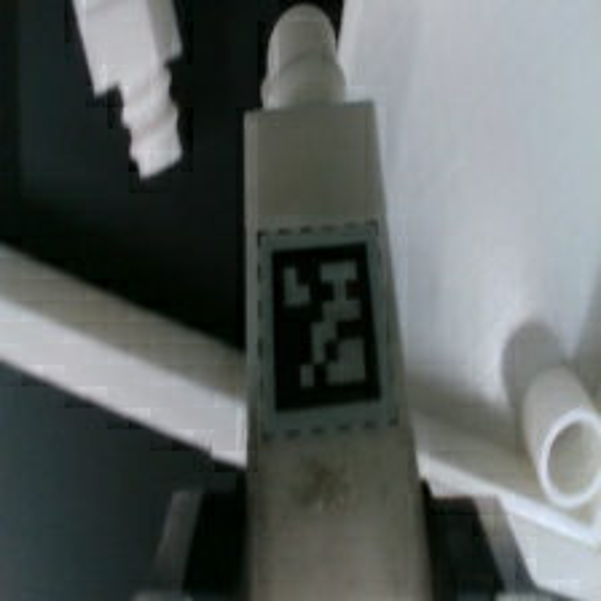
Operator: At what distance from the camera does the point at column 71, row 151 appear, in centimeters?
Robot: About 21.9 centimeters from the camera.
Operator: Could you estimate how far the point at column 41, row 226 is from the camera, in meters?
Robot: 0.227 meters or so.
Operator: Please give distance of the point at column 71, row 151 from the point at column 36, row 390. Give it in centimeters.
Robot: Best guess: 8.3 centimeters.
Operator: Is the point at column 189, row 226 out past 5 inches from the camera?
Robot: Yes.
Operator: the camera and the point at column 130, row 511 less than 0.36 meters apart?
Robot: Yes.
